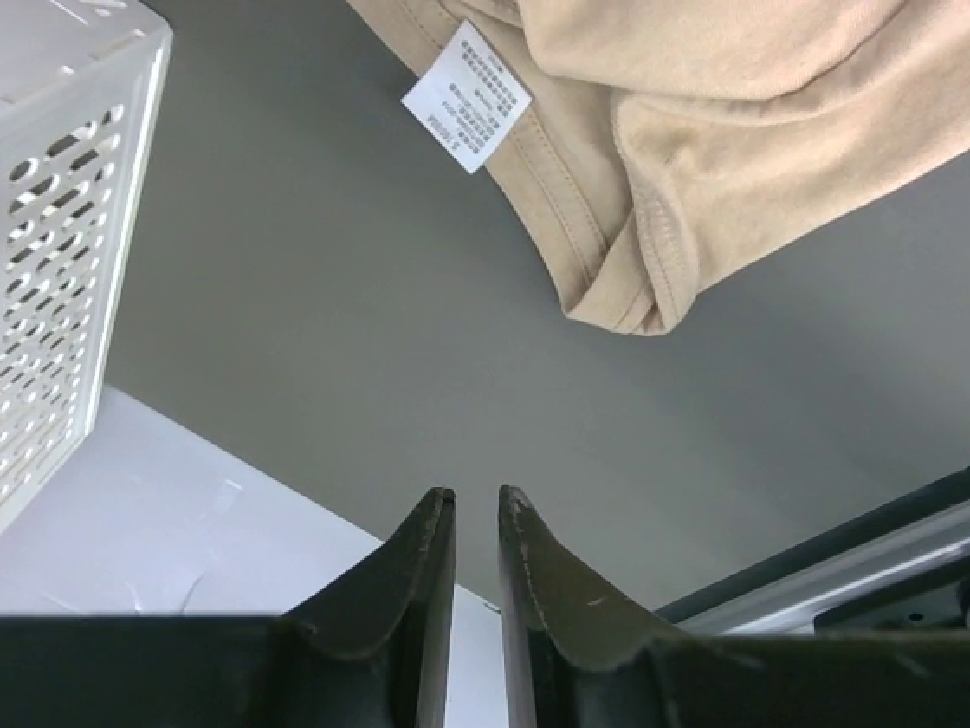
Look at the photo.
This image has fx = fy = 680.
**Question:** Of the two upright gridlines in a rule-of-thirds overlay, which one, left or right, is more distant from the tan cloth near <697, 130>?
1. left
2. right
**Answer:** 1. left

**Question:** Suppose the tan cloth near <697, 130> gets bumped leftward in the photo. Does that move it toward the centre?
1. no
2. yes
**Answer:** 2. yes

